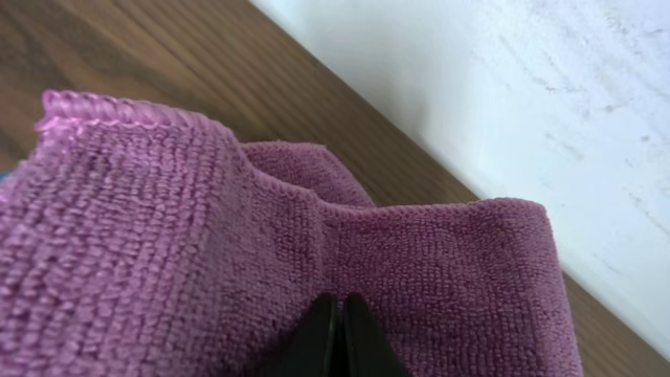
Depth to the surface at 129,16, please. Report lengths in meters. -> 0.18 meters
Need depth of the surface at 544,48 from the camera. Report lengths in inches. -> 8 inches
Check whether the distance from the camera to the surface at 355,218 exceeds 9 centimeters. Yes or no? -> Yes
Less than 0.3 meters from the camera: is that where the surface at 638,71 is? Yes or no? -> Yes
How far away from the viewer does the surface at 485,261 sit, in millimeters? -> 105 millimeters
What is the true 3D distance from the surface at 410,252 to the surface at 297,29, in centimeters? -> 19 centimeters
